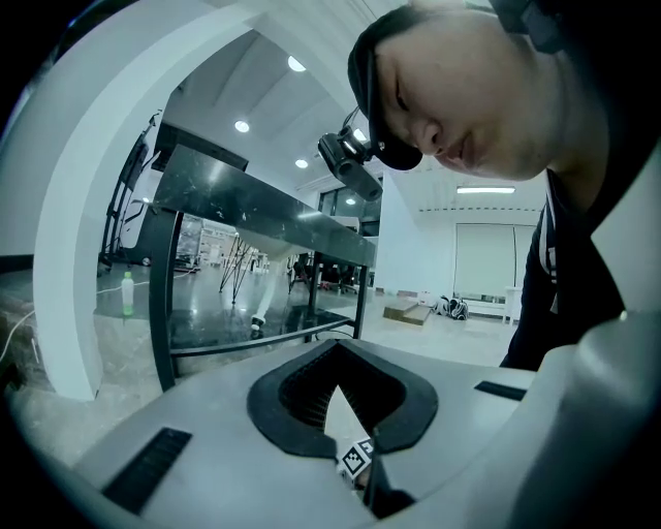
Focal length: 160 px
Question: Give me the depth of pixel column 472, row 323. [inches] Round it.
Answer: 97 inches.

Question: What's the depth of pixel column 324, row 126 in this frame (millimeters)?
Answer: 4095 millimeters.

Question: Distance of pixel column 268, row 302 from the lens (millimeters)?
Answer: 643 millimeters.

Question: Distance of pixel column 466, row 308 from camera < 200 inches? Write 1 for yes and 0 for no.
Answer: 1

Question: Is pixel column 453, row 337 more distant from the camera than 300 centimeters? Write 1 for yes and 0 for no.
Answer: 0

